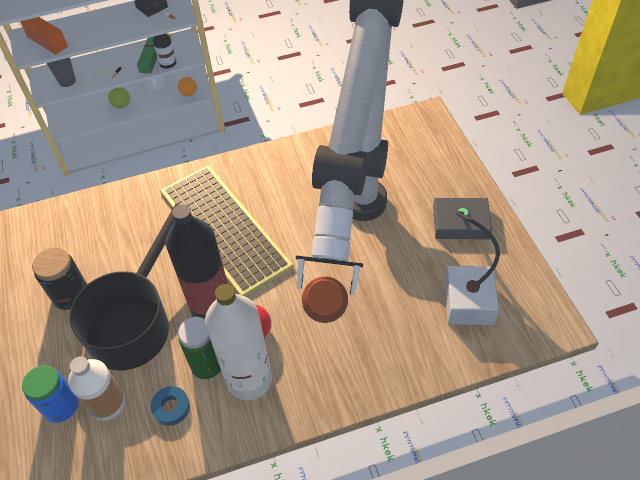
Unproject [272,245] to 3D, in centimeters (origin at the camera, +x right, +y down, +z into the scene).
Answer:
(-10.2, 1.2, 147.3)

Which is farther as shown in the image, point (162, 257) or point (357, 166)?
point (162, 257)

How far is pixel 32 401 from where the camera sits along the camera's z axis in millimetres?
1197

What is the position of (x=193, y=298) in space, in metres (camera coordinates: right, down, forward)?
(-0.240, 0.111, 1.304)

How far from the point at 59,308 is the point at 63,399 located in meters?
0.245

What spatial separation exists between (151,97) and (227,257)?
1.327 m

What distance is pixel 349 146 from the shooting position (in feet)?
3.961

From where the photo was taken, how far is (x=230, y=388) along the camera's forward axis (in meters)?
1.266

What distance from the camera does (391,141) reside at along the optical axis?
166.4cm

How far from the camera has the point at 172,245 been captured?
1193 mm

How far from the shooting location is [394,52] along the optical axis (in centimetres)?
295.3

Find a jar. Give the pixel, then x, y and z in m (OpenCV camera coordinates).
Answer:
[58, 276], at (-0.504, 0.070, 1.325)

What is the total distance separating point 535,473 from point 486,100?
6.622 ft

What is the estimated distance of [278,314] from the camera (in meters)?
1.390

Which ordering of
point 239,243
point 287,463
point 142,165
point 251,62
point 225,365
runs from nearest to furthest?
point 225,365 → point 239,243 → point 287,463 → point 142,165 → point 251,62

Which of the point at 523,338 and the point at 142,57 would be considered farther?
the point at 142,57

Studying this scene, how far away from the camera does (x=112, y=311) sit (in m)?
1.404

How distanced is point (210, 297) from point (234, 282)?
0.125 metres
